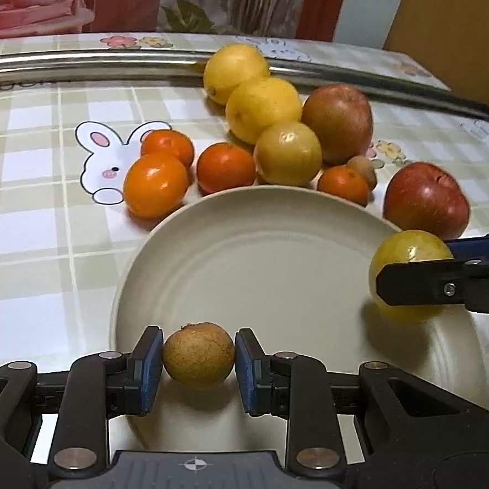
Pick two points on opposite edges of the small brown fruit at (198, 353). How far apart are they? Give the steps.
Real span ≈ 2.4 cm
Edges: (195, 323), (202, 389)
Apparent span = √((202 − 195)² + (389 − 323)²) = 66 px
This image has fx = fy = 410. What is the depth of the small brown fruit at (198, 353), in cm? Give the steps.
Depth = focal length × real span ÷ apparent span = 410 × 2.4 ÷ 66 = 14.9 cm
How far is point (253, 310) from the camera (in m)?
0.199
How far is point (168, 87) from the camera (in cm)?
34.7
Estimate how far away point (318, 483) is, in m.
0.053
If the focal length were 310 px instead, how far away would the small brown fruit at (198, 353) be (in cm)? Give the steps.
Depth = focal length × real span ÷ apparent span = 310 × 2.4 ÷ 66 = 11.3 cm
